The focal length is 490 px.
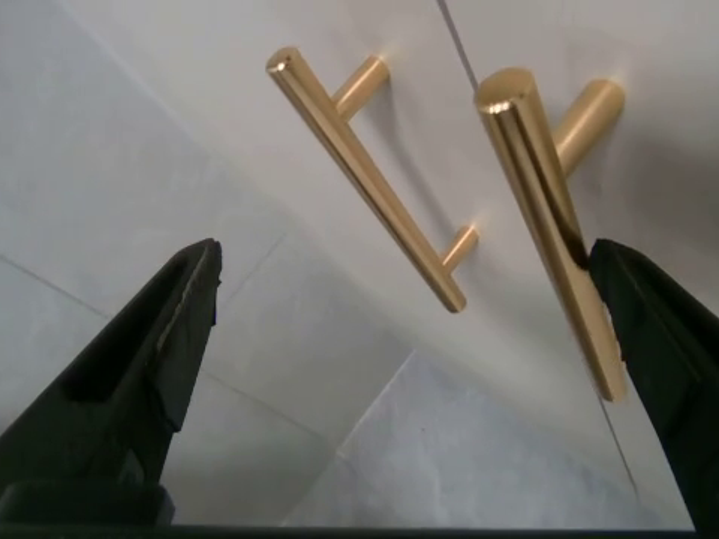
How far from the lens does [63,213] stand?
1.477 feet

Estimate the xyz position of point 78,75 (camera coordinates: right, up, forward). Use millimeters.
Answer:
(-234, 162, 413)

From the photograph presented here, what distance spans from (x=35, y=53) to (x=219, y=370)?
1.242 ft

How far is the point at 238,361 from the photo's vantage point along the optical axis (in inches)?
24.41

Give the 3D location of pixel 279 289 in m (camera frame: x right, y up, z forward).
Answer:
(-0.098, -0.025, 0.612)

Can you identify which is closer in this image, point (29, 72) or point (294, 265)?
point (29, 72)

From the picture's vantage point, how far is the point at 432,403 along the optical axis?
808 mm

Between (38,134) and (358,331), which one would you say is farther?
(358,331)

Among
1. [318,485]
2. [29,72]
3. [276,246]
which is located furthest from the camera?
[318,485]

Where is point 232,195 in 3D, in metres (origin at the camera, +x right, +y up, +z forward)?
(-0.134, 0.079, 0.529)

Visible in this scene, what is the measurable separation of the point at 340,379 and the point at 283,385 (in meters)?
0.095

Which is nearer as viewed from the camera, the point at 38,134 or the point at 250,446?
the point at 38,134

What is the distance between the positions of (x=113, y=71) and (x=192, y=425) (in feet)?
1.387

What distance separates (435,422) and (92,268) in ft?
1.812

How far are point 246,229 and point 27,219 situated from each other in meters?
0.203

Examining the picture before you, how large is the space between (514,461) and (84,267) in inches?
23.49

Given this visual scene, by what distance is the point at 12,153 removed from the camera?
1.351 feet

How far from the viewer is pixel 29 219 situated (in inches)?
17.24

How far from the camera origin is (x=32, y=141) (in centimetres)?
41.5

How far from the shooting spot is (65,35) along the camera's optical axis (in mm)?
399

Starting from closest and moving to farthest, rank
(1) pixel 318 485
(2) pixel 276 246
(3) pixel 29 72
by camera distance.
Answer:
(3) pixel 29 72
(2) pixel 276 246
(1) pixel 318 485

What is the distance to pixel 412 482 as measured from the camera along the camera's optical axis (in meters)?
0.771

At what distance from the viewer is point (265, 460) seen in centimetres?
72.4
